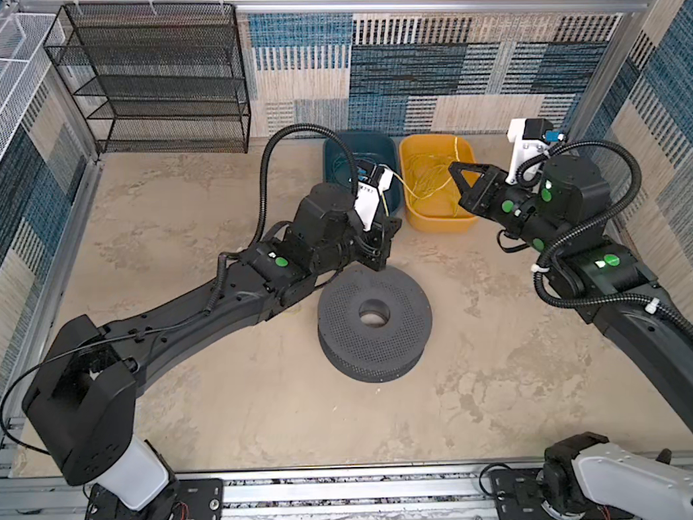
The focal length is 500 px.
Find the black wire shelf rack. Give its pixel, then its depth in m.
(141, 77), 1.122 m
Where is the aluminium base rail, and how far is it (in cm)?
(397, 518), 73.3 cm
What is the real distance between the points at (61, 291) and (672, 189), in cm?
119.6
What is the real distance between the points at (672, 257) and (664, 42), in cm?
40.8
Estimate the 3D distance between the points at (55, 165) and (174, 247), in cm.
33.7
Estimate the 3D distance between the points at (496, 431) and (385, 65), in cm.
75.5
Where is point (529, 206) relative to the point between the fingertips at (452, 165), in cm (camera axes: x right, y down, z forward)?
6.4, 5.8, -11.6
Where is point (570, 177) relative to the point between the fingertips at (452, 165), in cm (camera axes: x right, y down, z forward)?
7.3, 2.4, -19.9
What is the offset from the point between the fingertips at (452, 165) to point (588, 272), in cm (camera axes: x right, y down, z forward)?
8.3, 12.3, -21.8
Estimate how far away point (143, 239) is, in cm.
106.5
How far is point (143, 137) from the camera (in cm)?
124.5
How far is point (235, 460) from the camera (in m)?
0.79
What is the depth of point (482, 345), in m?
0.91
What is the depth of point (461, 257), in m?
1.03
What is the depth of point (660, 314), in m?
0.49
